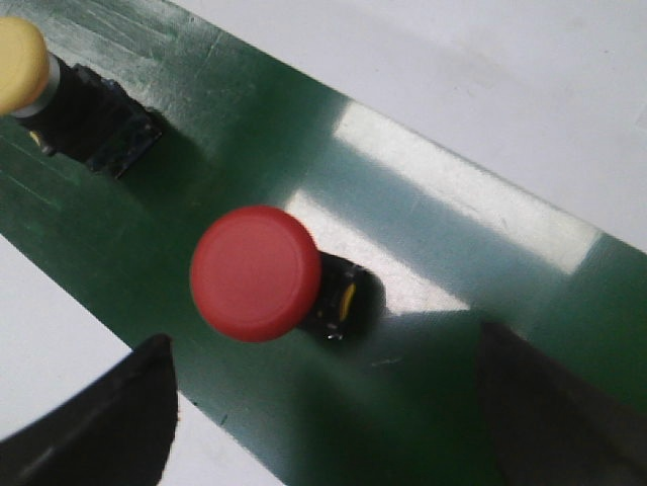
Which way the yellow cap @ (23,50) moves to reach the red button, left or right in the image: right.
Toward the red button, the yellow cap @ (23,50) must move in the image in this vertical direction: down.
